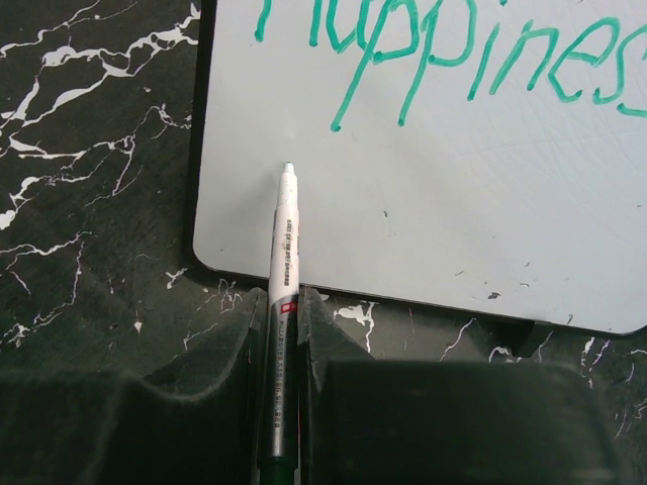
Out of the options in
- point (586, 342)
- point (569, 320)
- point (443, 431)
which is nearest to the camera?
point (443, 431)

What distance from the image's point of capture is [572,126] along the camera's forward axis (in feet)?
0.66

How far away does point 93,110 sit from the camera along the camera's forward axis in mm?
268

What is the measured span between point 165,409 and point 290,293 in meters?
0.10

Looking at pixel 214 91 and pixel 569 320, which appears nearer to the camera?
pixel 214 91

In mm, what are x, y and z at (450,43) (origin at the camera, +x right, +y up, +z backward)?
(50, 79, -177)

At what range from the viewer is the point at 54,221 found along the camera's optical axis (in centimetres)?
24.8

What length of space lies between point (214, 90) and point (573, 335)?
297mm

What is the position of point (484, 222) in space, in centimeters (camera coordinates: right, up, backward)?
(8.4, 1.0, -23.1)

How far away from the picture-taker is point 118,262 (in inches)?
9.93

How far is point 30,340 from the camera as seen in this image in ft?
0.76

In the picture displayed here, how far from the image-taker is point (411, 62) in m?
0.18

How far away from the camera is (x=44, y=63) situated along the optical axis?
267 mm

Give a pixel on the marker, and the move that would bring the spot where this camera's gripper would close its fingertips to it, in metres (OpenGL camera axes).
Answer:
[285,222], offset (0.000, 0.026, -0.013)

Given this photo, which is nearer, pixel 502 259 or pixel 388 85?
pixel 388 85

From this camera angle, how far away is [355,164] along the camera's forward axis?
0.680 ft

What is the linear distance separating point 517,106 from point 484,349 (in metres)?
0.17

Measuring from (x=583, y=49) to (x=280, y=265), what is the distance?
151 millimetres
